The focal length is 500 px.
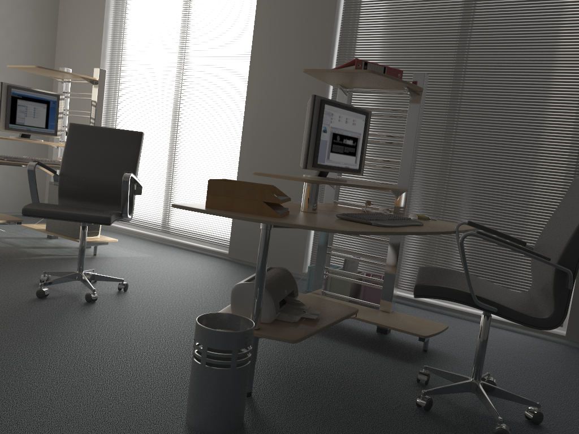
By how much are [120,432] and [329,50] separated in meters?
3.34

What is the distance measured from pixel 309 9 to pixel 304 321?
2.99m

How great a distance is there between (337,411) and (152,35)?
4.45m

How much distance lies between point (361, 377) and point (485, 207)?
1.85 m

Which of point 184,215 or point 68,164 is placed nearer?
point 68,164

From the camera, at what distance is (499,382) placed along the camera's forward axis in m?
2.50

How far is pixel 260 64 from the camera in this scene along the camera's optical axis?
14.6ft

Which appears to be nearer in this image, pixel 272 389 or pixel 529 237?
pixel 272 389

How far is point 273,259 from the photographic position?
444 centimetres

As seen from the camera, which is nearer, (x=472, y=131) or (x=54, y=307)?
(x=54, y=307)

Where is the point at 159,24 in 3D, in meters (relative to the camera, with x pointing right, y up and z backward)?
(-1.35, 1.99, -5.18)

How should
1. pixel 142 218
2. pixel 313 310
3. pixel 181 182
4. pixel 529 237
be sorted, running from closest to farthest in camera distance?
1. pixel 313 310
2. pixel 529 237
3. pixel 181 182
4. pixel 142 218

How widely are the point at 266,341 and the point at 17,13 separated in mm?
4880

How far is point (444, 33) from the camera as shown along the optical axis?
3.72 meters

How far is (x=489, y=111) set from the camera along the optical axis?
3.58 m

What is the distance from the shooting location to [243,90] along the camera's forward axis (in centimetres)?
478

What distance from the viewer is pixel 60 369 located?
206 centimetres

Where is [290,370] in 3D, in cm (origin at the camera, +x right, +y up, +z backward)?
(1, -72, -233)

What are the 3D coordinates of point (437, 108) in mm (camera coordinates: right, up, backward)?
(1113, 812, -3760)

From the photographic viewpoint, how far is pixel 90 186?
3268mm

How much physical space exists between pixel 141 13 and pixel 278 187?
8.42ft

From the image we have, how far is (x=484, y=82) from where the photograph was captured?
3.59 meters

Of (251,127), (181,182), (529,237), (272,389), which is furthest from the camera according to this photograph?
(181,182)
